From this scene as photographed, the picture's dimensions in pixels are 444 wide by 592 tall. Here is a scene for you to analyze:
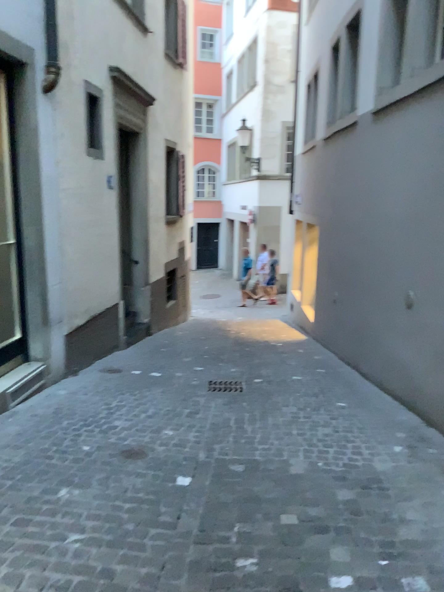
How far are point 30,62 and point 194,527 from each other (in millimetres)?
3895

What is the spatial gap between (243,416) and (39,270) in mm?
2284

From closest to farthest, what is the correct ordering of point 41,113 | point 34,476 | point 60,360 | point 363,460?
point 34,476
point 363,460
point 41,113
point 60,360

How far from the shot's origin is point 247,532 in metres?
2.38

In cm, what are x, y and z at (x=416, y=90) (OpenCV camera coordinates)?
(166, -169, 416)

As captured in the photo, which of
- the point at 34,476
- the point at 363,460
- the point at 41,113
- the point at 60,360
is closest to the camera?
the point at 34,476

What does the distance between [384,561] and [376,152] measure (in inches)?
155

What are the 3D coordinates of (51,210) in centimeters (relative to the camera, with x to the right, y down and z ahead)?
(-159, -74, 457)

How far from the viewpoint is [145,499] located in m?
2.66

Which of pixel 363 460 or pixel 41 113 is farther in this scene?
pixel 41 113

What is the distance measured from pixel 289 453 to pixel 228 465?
0.46 meters

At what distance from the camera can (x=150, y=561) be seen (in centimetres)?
213

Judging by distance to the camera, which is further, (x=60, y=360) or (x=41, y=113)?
(x=60, y=360)

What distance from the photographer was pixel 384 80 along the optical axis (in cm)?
473

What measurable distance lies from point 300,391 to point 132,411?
1.75m

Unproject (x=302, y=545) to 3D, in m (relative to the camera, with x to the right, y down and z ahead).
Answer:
(0.38, 1.19, 2.27)

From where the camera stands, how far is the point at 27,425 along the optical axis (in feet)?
11.9

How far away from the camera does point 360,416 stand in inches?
164

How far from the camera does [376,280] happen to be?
16.4 ft

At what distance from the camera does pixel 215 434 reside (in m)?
3.70

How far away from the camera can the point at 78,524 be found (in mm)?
2371

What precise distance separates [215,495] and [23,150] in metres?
3.28
